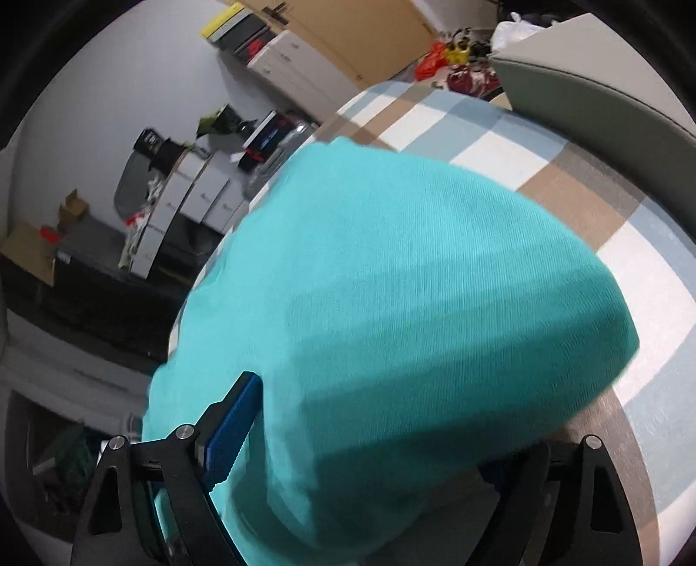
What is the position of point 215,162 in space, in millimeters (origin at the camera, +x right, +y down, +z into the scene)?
(-740, -726, 1165)

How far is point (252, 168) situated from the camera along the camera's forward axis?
42.98 inches

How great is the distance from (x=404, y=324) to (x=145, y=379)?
2.770 metres

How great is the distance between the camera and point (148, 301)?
1.448 metres

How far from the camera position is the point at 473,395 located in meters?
0.064

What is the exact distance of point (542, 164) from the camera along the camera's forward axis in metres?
0.114

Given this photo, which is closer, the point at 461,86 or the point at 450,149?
the point at 450,149

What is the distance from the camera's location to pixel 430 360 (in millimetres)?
71

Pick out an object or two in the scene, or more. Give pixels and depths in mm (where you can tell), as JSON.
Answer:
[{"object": "checked cloth", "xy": [565, 183], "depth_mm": 102}, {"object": "grey panel", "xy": [587, 87]}, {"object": "teal fabric", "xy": [413, 283], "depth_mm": 83}]

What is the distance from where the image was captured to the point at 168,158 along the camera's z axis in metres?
1.023

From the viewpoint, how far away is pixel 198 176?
3.696ft

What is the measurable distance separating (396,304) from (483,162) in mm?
133

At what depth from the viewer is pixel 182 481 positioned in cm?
4.9

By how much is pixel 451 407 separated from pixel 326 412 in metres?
0.040

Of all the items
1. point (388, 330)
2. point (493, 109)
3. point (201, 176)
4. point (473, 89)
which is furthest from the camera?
point (201, 176)

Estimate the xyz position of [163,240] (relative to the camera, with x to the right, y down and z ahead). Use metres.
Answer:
(-1.125, -0.341, 1.270)

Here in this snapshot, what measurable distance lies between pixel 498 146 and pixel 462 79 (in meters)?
0.904

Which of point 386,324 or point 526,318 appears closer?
point 526,318
